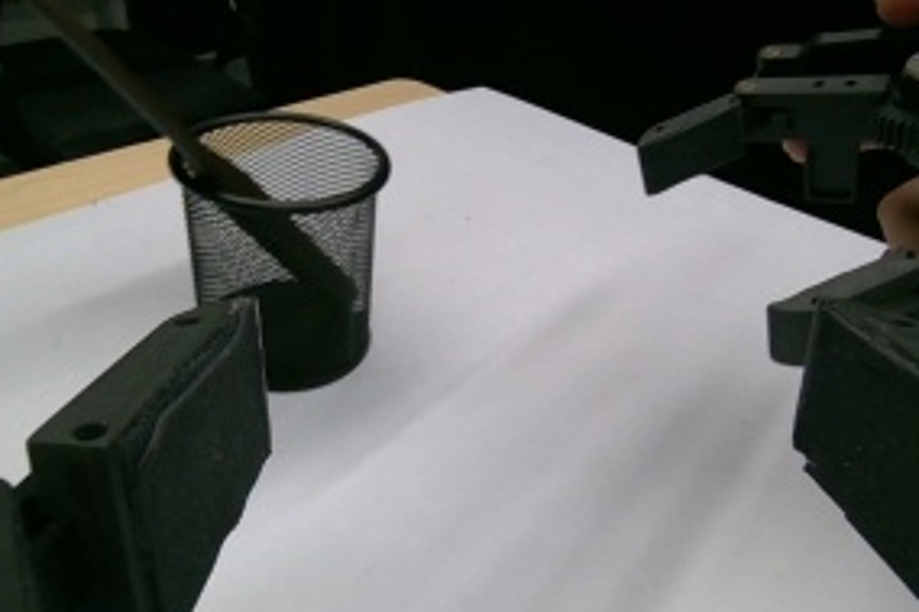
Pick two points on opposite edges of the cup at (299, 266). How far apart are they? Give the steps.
True size ≈ 12.9 cm
Opposite edges: (269, 111), (323, 385)
Size in the image = √((323 − 269)² + (385 − 111)²) = 279 px
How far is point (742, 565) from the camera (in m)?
0.288
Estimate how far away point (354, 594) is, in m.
0.252
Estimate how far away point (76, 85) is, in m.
1.069
